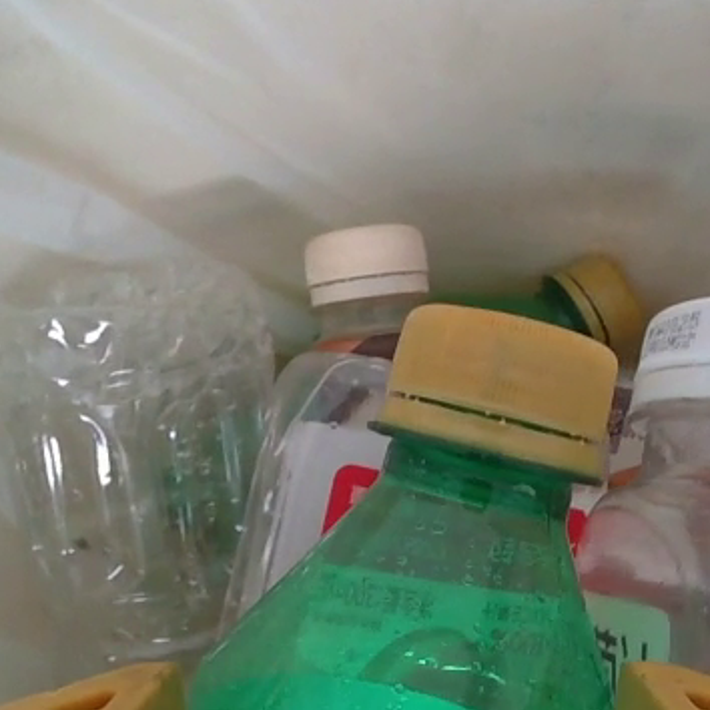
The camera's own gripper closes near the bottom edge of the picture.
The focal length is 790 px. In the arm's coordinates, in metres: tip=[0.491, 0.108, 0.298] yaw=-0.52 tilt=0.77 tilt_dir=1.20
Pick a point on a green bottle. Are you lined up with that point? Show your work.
Green bottle: pixel (422, 682)
Going straight down, the gripper lands at: (402, 701)
Error right in the picture ~ 0.003 m
Error up in the picture ~ 0.002 m
Picture right, in the arm's axes = (cos(yaw), sin(yaw)) = (cos(-0.52), sin(-0.52)) = (0.868, -0.497)
Picture up, in the arm's axes = (-sin(yaw), cos(yaw)) = (0.497, 0.868)
Move = error right * picture right + error up * picture up = 0.003 * (0.868, -0.497) + 0.002 * (0.497, 0.868) = (0.004, 0.000) m
New position = tip + move = (0.491, 0.108) + (0.004, 0.000) = (0.495, 0.108) m
Length of the move = sqrt(0.004**2 + 0.000**2) = 0.004 m
Lined up (within 0.02 m)? 0.004 < 0.02, so yes
